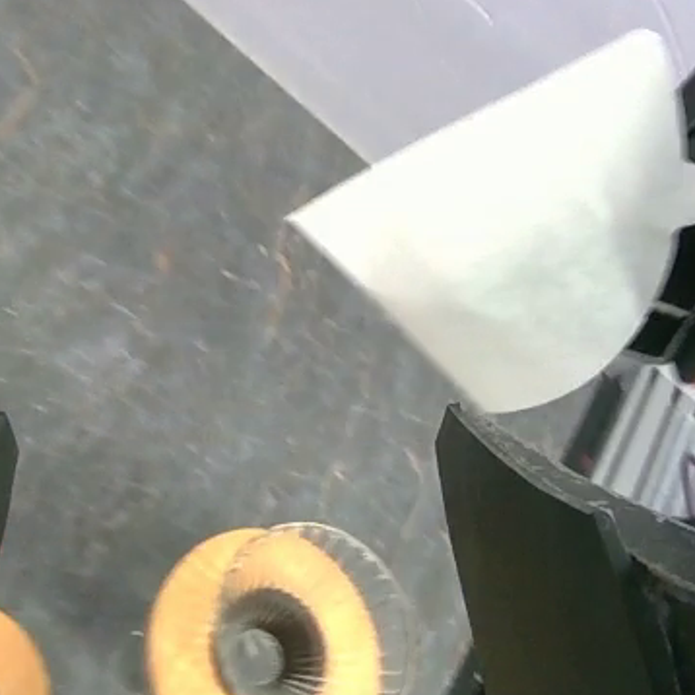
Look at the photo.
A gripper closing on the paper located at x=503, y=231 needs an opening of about 101 millimeters.
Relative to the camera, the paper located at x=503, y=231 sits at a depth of 260 millimeters.
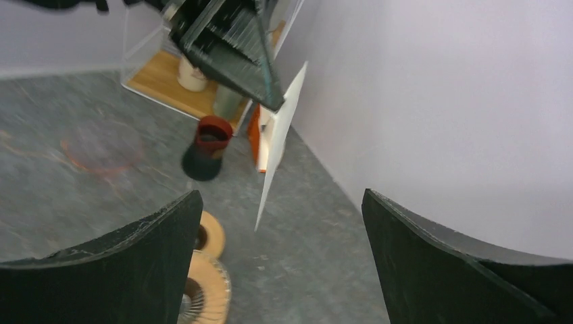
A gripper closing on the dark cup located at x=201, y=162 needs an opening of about 64 millimeters.
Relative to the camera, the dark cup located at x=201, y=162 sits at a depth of 606 millimeters.
